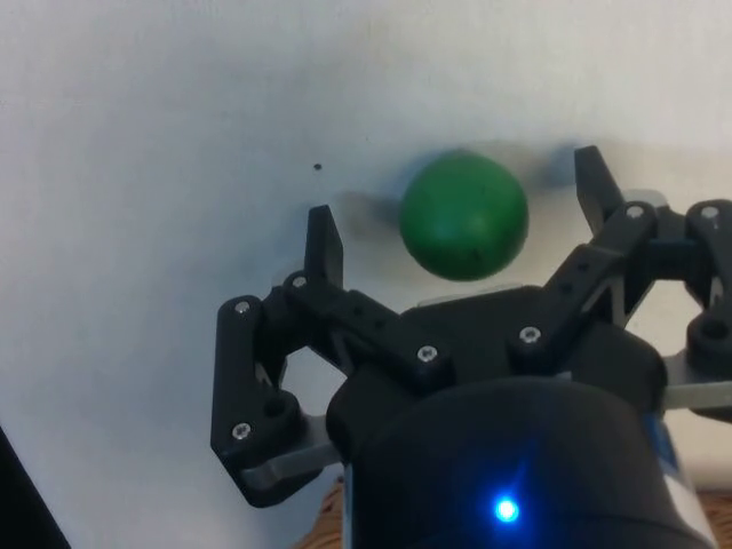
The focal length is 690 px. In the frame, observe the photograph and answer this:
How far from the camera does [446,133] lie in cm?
24.0

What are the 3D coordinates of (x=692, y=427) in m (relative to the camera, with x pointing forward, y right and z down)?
(0.335, 0.155, 0.067)

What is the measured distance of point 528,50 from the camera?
220 millimetres

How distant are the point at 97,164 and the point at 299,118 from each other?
7.8cm

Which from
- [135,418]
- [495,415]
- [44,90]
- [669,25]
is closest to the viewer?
[495,415]

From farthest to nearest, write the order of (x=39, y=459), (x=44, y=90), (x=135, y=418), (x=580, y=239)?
(x=39, y=459) → (x=135, y=418) → (x=580, y=239) → (x=44, y=90)

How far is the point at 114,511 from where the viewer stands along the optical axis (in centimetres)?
40.7

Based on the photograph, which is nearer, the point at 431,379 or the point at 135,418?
the point at 431,379

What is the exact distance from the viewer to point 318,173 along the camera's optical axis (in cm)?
25.3

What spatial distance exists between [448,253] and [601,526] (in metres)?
0.134

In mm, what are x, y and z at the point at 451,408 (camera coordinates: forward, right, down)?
(119, 14, 21)

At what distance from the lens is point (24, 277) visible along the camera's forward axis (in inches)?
11.55

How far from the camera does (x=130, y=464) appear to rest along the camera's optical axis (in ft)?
1.234

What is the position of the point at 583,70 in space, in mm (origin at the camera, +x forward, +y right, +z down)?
(223, 69, -69)

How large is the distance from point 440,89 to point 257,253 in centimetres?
9.8

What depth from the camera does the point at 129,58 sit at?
230mm

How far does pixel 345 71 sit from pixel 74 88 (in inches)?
3.64

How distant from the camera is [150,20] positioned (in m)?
0.221

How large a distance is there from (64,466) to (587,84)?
325 millimetres

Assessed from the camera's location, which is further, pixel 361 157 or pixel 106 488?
pixel 106 488

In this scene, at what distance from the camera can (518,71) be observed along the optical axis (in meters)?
0.225

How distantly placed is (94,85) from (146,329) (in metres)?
0.114

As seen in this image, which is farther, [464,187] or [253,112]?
[253,112]
